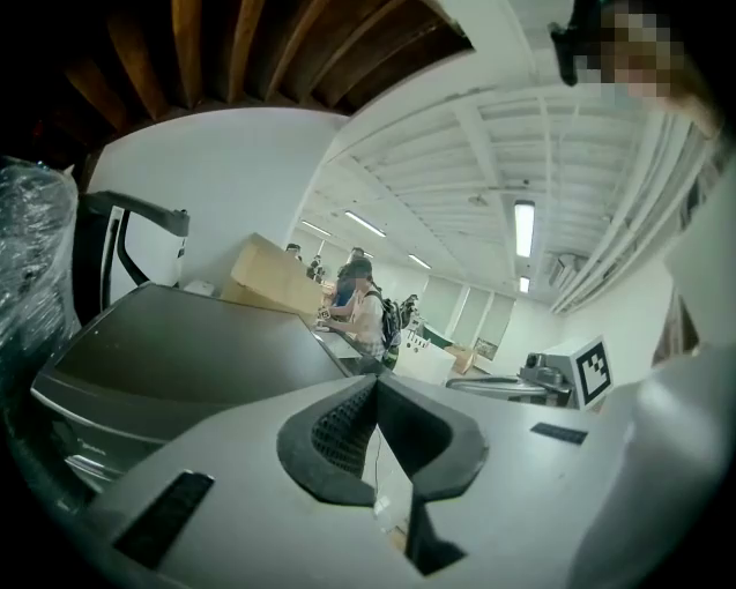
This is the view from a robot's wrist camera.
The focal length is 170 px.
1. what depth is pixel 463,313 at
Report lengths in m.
5.20 m
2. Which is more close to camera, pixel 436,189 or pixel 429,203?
pixel 436,189
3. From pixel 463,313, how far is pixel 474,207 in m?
4.01 m
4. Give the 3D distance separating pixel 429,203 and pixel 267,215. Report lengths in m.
2.31 m
